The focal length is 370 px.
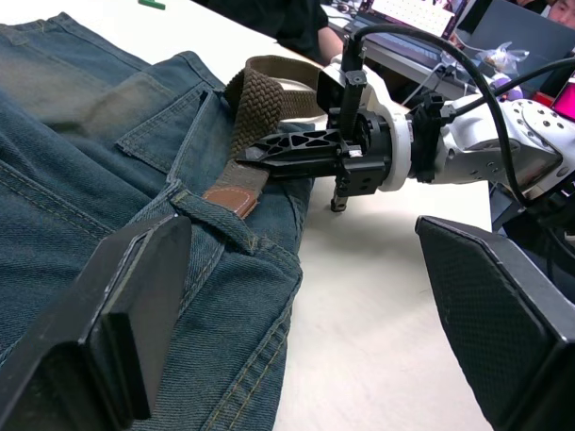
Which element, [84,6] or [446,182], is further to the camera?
[84,6]

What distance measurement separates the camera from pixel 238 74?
0.286 m

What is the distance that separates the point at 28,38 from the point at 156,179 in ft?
0.781

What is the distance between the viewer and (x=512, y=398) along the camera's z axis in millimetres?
65

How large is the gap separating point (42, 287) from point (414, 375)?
0.202 metres

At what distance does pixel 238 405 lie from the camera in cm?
15.3

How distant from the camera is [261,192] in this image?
241 mm

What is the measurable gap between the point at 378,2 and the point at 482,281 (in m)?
1.418

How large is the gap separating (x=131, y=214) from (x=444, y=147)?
0.690 feet

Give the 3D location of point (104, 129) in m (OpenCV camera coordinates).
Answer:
(-0.136, -0.064, 0.267)

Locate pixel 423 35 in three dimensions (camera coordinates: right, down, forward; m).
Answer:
(0.084, -0.112, 0.226)

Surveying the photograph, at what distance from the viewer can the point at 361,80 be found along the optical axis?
23.6 cm

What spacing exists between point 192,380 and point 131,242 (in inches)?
4.14

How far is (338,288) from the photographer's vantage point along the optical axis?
0.805 feet

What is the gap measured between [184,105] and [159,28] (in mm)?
256

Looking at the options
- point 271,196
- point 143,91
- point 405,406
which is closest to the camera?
point 405,406

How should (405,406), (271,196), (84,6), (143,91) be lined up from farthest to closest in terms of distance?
(84,6), (143,91), (271,196), (405,406)

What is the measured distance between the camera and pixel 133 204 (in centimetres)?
22.4

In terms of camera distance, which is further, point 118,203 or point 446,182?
point 446,182

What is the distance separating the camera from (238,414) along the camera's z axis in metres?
0.150

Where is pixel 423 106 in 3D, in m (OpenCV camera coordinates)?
(0.095, -0.077, 0.257)

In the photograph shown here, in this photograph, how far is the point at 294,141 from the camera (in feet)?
0.872
